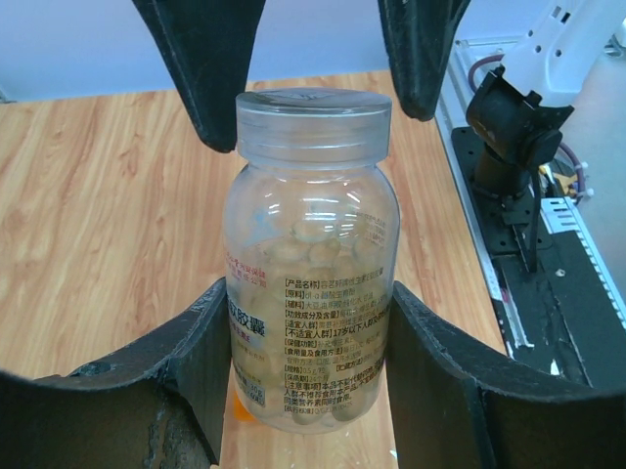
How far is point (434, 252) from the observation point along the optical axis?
475mm

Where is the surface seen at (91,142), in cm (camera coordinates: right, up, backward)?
(-32.3, 13.5, -61.6)

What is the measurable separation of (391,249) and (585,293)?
41.5cm

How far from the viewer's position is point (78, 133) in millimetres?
629

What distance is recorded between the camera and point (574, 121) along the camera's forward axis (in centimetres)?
57.7

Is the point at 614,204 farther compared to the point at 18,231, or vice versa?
the point at 18,231

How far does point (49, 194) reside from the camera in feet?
1.84

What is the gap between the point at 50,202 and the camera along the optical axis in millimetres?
554

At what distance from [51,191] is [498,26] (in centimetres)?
72.5

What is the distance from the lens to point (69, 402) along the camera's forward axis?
4.4cm

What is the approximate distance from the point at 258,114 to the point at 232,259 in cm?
3.8

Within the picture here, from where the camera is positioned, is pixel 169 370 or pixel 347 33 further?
pixel 347 33

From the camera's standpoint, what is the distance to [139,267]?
48.9cm

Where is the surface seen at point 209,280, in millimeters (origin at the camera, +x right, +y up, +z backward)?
(-115, -52, -473)

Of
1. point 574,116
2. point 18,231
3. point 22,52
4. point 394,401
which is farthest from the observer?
point 22,52

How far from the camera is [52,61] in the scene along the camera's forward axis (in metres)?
0.69

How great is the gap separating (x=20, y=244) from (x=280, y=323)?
54.0cm
